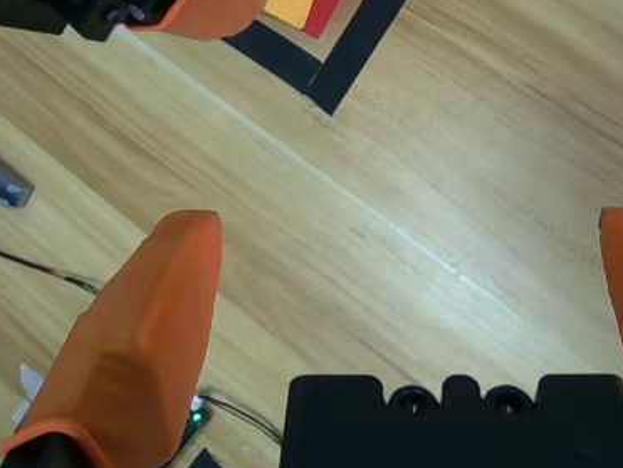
Input: Based on this photo, what's the distance between the tape rectangle located at [371, 31] and the spot at [447, 128]? Give it in millimeters.
Output: approximately 65 millimetres
Input: How far back from the lens is the spot at [447, 128]? Give it in millimeters.
Output: approximately 325 millimetres
Input: how far away is the tape rectangle located at [371, 31] from the camera in this shot
Give it in millimeters.
Output: approximately 335 millimetres
Input: Let me know the depth of the spot at [52, 9]. Give it in millimeters.
Output: approximately 199 millimetres
Input: Am I right that the spot at [0, 237] is closer to the camera than the spot at [405, 291], or not? Yes or no?
Output: no
